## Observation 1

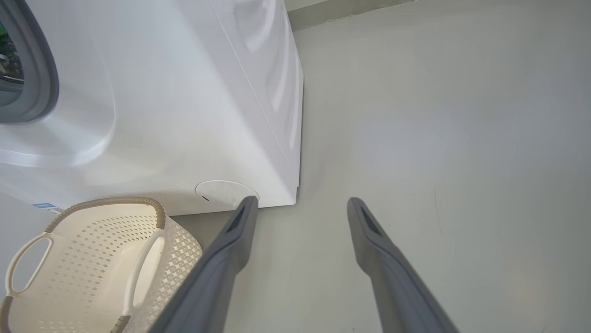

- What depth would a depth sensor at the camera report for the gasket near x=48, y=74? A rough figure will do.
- 22 cm
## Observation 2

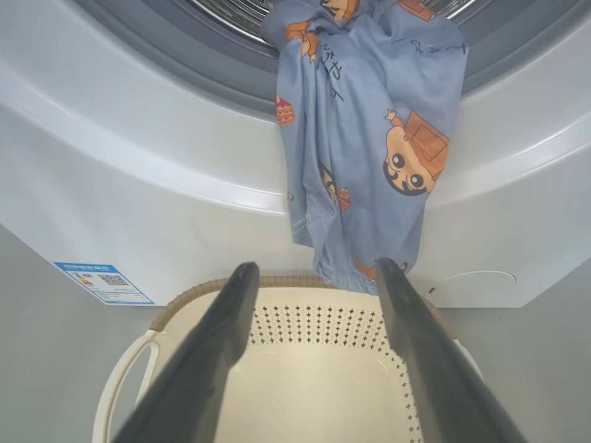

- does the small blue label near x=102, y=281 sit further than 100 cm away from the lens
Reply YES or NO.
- NO
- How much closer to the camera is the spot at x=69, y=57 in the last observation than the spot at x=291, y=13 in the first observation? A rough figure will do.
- 54 cm
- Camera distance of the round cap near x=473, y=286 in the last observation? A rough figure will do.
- 36 cm
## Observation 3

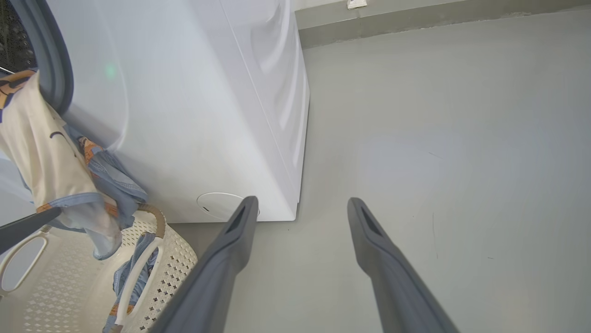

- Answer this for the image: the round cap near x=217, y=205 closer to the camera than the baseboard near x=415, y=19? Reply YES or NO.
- YES
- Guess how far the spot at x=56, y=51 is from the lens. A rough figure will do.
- 20 cm
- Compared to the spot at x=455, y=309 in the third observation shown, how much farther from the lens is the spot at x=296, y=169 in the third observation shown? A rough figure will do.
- 14 cm
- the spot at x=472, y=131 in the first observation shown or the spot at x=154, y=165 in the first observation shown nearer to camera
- the spot at x=154, y=165 in the first observation shown
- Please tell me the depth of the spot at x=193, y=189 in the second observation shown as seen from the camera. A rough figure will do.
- 27 cm
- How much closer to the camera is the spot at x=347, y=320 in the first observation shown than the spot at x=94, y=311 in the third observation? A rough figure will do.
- 11 cm
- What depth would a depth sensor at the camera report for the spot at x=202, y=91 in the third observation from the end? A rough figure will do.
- 20 cm
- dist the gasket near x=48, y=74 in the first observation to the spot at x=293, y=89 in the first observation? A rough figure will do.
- 36 cm
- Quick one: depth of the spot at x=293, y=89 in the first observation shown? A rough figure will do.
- 46 cm
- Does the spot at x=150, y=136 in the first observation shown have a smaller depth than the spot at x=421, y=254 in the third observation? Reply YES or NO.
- YES
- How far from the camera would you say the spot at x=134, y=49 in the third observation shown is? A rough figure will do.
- 17 cm
